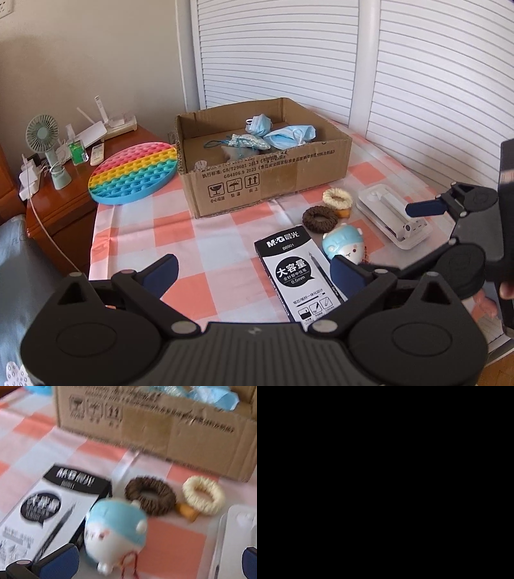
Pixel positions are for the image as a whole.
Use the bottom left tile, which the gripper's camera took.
Input: Tell me if the plush toy at (115, 531) would slide into a 2cm opening without touching the sides. Write 1 for yes and 0 for no.
Output: 0
Input: What's the depth to the plush toy at (115, 531)? Use a full sentence.
Output: Measured from the camera, the plush toy at (115, 531) is 16.6cm away.
Input: Depth of the white plastic case at (234, 539) from the viewer? Use a full sentence.
Output: From the lens, the white plastic case at (234, 539) is about 20.5cm away.
Input: I want to know how far the plush toy at (115, 531) is from the white plastic case at (234, 539). Use a full sentence.
Output: The vector from the plush toy at (115, 531) to the white plastic case at (234, 539) has a length of 10.1cm.
